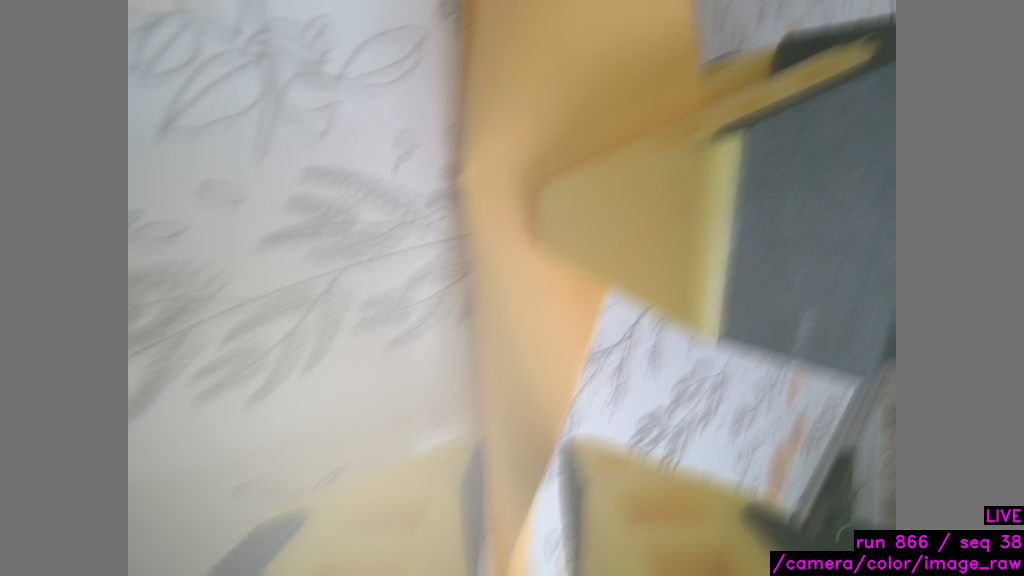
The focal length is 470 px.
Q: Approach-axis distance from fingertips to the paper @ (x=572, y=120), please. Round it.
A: 4 centimetres
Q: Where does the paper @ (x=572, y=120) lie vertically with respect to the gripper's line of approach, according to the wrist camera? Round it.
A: up 6 centimetres
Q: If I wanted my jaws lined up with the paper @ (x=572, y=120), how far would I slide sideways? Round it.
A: right 1 centimetre
